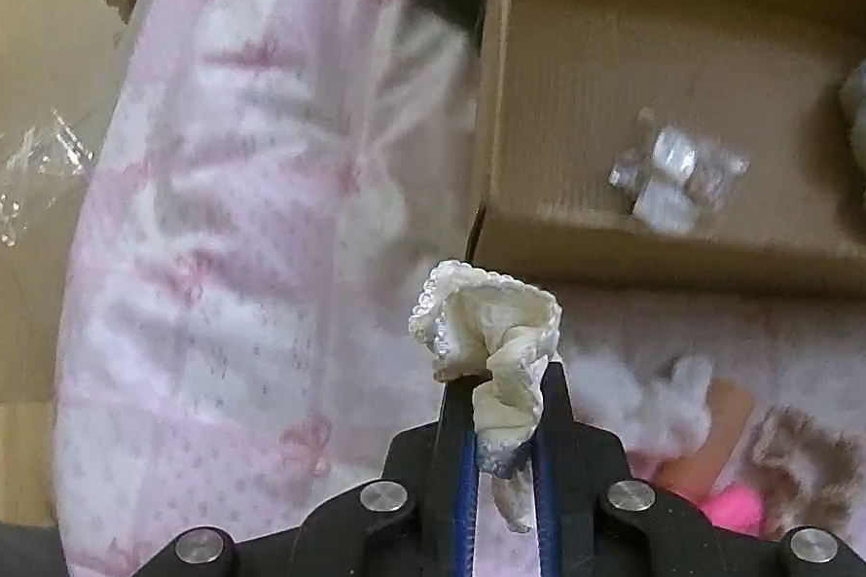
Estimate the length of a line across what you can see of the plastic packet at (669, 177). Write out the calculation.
Actual span ≈ 5.6 cm
Edge pixels: (623, 153), (724, 205)
Span in the image = √((724 − 623)² + (205 − 153)²) = 114 px
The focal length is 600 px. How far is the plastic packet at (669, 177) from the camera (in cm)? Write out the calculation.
Depth = focal length × actual span ÷ span in the image = 600 × 5.6 ÷ 114 = 29.5 cm
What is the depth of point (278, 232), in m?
0.243
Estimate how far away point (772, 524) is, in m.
0.211
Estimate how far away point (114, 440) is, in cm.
19.2
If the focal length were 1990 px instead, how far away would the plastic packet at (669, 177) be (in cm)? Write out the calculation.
Depth = focal length × actual span ÷ span in the image = 1990 × 5.6 ÷ 114 = 97.8 cm
